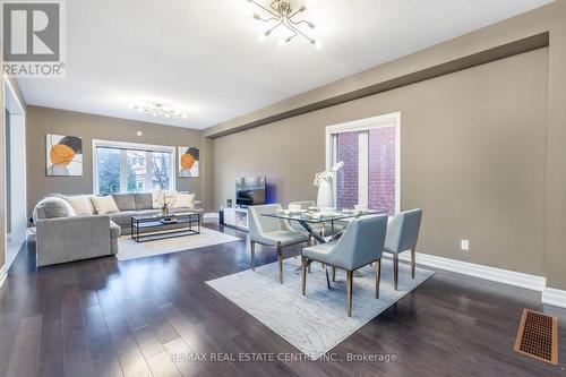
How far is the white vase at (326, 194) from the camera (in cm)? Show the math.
Endpoints: (323, 179), (323, 208)
Physical span ≈ 37.7 cm
Span in the image = 208 - 179 = 29 px
Focal length ≈ 260 px
Distance = focal length × physical span / span in the image = 260 × 37.7 / 29 = 338.0 cm
